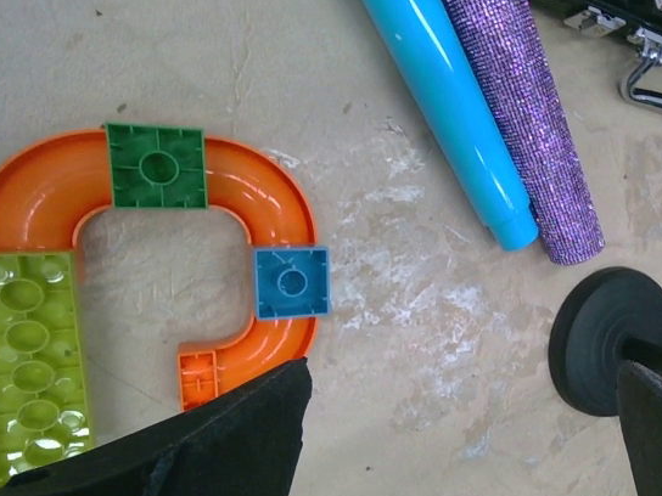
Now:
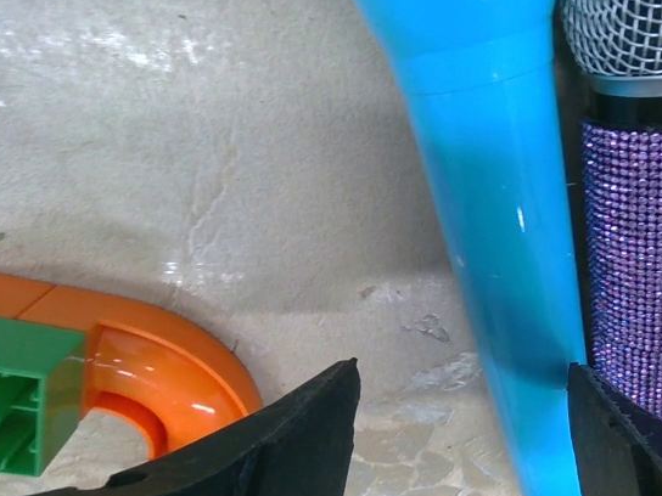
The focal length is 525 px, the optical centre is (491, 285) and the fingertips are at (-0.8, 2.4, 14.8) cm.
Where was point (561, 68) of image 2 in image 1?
out of view
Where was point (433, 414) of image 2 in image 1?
[412, 193]
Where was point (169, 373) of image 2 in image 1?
[251, 172]
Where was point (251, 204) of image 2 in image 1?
[266, 59]
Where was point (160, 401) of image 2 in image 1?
[249, 197]
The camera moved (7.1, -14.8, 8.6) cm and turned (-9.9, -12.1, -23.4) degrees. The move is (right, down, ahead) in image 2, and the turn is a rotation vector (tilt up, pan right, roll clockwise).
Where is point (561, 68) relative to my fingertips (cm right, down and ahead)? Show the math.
Same point in image 1: out of view, so can't triangulate
Depth by eye ≈ 13.8 cm
Right of the camera = (x - centre x) × depth / focal length = (561 - 491) × 13.8 / 525 = 1.8 cm
Down from the camera = (y - centre y) × depth / focal length = (68 - 285) × 13.8 / 525 = -5.7 cm
From the fingertips = (right, down, depth) - fingertips = (1.8, -5.7, 13.8) - (-0.8, 2.4, 14.8) = (2.6, -8.1, -1.0) cm
Between the fingers? no
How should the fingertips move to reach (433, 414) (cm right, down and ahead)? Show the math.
Same point in image 1: (412, 193)
Lens distortion: small
With the camera's turn undone = (412, 193) rotated by (9.9, 12.1, 23.4) degrees = (584, 96)
Shift in y = 96 - 414 = -318 px
Pixels from centre = 96 - 285 = -189 px
Depth = (focal length × move down - pixels from centre × move ahead) / shift = (525 × (-14.8) - (-189) × 8.6) / (-318) = (-7770 - (-1625.4)) / (-318) = -6144.6 / (-318) = 19.3 cm
Right of the camera = (x - centre x) × depth / focal length = (433 - 491) × 19.3 / 525 = -2.1 cm
Down from the camera = (y - centre y) × depth / focal length = (414 - 285) × 19.3 / 525 = 4.7 cm
From the fingertips = (right, down, depth) - fingertips = (-2.1, 4.7, 19.3) - (-0.8, 2.4, 14.8) = (-1.3, 2.3, 4.5) cm
Between the fingers? no
